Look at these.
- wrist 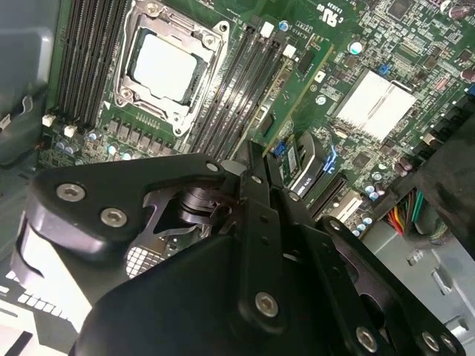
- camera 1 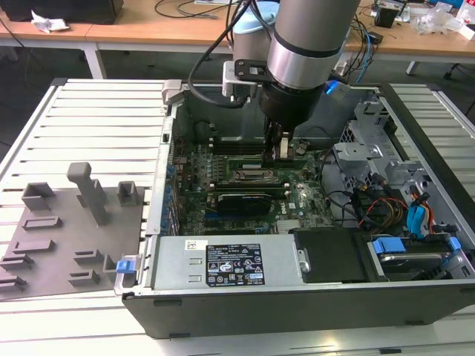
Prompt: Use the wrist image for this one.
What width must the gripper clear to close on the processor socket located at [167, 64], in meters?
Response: About 0.076 meters across.

